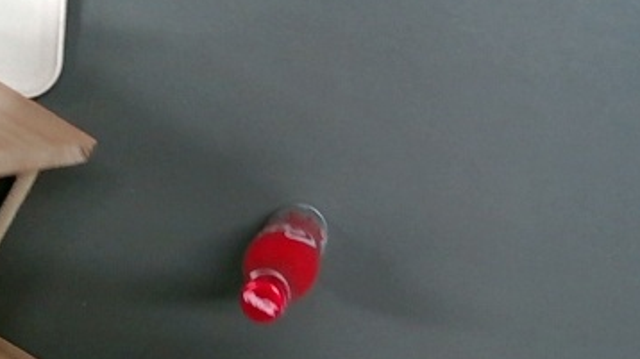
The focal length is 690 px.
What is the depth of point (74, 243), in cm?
60.7
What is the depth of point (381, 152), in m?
0.587
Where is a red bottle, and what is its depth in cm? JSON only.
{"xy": [285, 252], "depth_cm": 46.7}
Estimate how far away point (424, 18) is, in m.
0.567
